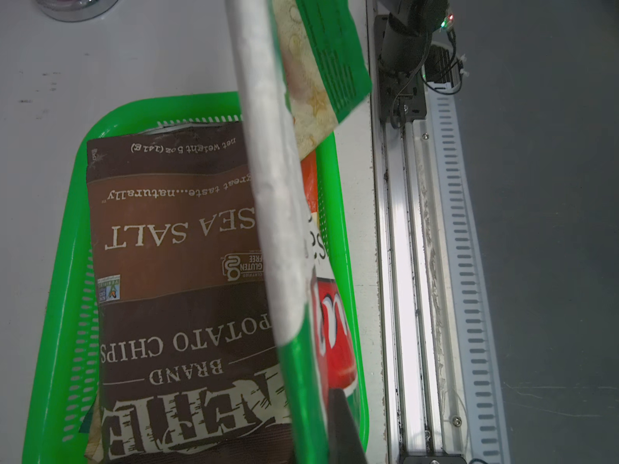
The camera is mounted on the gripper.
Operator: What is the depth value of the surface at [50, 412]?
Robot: 0.206 m
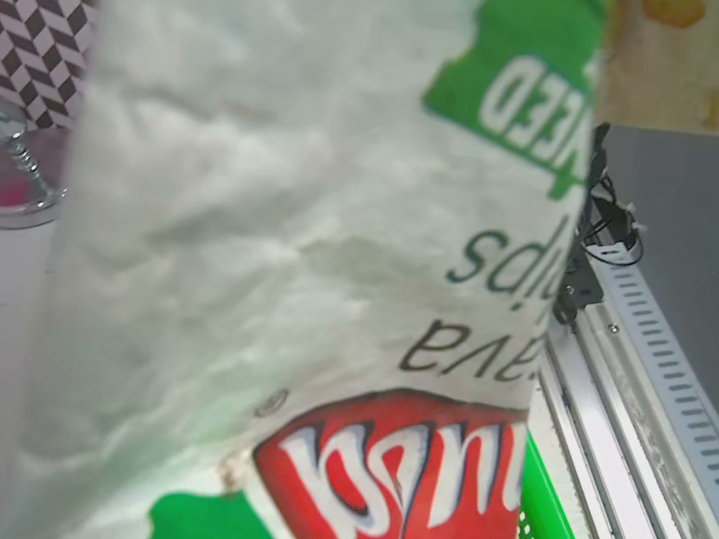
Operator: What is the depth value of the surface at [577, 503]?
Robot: 0.390 m
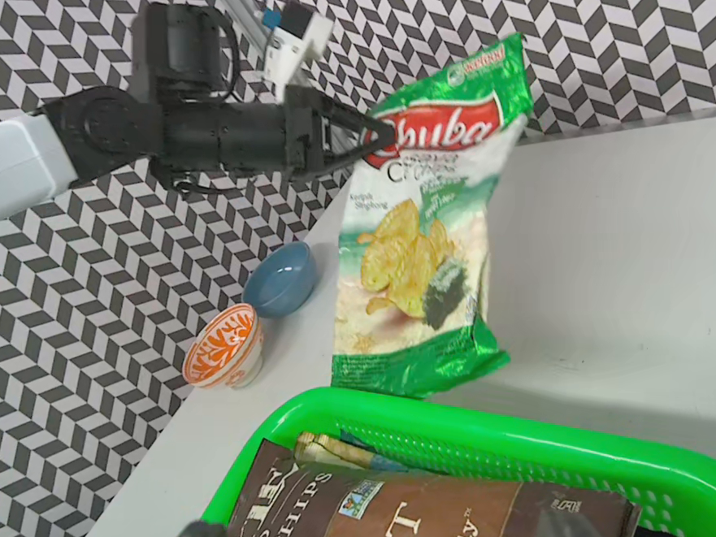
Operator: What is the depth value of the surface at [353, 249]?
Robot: 0.469 m
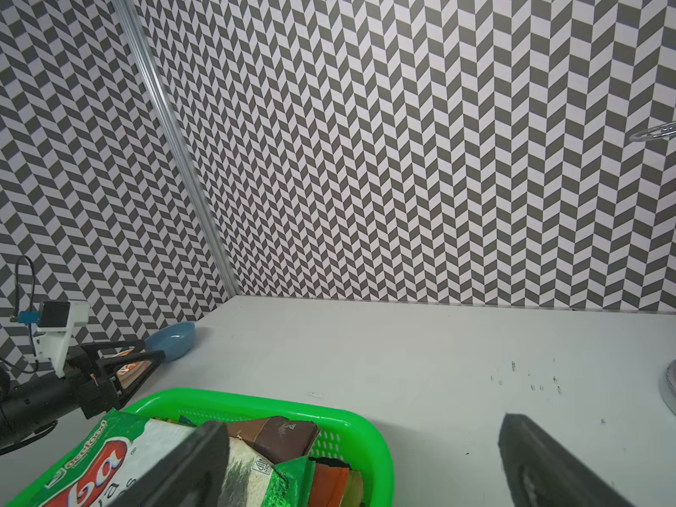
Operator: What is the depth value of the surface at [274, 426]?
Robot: 0.260 m
